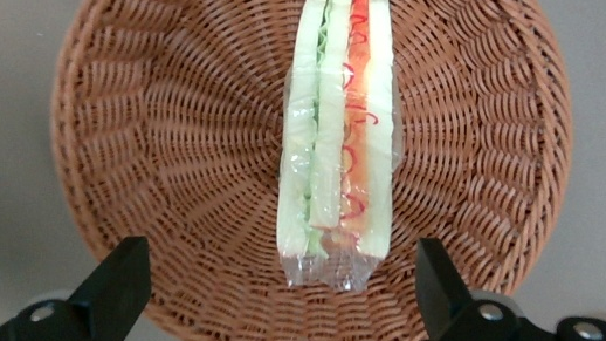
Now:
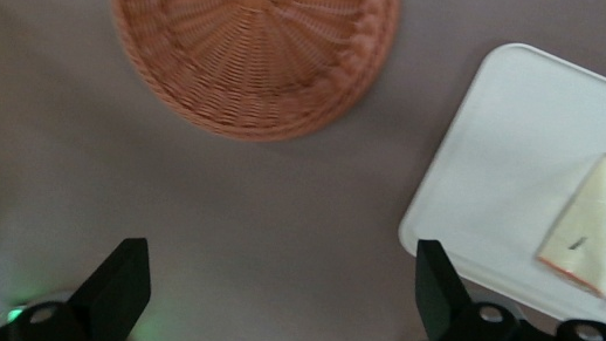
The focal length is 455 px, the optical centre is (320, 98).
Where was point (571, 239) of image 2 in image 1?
out of view
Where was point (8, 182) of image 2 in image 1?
out of view
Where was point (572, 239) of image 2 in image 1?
out of view
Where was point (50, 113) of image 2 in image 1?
out of view
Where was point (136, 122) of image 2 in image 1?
[28, 228]
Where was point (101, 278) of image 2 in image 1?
on the gripper
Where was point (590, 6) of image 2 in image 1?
out of view
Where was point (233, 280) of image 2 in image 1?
out of view
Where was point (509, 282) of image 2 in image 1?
out of view
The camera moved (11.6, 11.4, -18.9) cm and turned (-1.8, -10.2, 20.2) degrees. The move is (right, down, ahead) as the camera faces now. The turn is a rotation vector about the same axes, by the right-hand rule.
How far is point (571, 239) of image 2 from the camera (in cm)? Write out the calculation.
Same point in image 1: out of view, so can't triangulate
Depth ≈ 49.8 cm
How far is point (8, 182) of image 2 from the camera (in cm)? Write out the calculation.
Same point in image 1: out of view, so can't triangulate
Depth ≈ 61.0 cm
